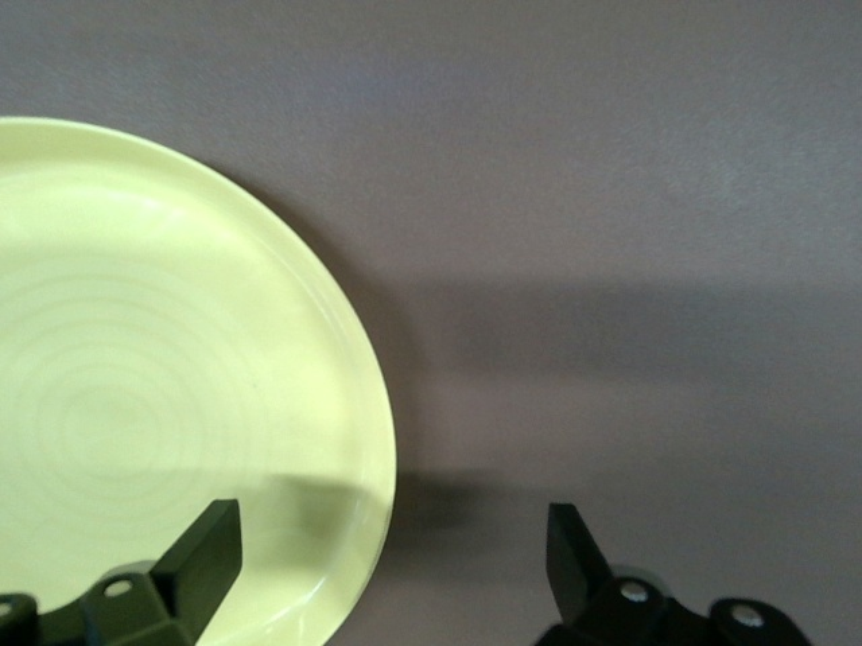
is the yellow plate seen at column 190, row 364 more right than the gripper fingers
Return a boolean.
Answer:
false
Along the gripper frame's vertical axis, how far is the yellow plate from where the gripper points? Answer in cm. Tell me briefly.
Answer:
A correction of 4.8 cm up.
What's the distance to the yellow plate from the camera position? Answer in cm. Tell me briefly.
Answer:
It's roughly 16.1 cm from the lens.
